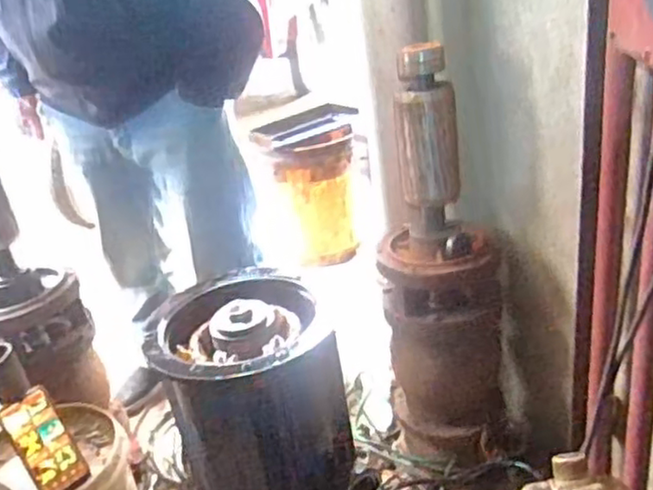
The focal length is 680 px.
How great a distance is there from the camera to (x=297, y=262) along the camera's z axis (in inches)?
79.64

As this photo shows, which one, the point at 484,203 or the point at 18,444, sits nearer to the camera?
the point at 18,444

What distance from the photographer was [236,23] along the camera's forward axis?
43.27 inches

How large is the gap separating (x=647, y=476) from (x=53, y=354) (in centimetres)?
101.3

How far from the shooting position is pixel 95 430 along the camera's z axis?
1164 mm

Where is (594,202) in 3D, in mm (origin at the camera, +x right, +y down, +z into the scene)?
(365, -58, 930)

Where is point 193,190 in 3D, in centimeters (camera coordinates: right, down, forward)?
(-23.9, -9.9, 123.3)

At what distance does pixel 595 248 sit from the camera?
0.95m

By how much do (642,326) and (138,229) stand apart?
0.98 metres

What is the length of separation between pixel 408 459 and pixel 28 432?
0.67m

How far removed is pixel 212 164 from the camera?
48.33 inches

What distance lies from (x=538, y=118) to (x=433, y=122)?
162 millimetres

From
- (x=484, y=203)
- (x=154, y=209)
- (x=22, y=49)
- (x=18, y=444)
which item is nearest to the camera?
(x=18, y=444)

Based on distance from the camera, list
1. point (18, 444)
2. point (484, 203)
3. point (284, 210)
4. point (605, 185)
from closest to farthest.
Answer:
1. point (605, 185)
2. point (18, 444)
3. point (484, 203)
4. point (284, 210)

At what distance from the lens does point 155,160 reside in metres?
1.25

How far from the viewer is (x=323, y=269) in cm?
205.5

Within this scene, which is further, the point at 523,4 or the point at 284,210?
the point at 284,210

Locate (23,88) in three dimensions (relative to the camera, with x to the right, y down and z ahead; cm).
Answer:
(-57.3, -29.7, 129.5)

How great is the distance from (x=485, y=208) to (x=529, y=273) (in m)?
0.16

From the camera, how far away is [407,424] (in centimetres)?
129.2

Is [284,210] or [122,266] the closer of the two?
[122,266]

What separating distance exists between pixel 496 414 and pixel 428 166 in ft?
1.52

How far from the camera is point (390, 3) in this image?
1.20 meters
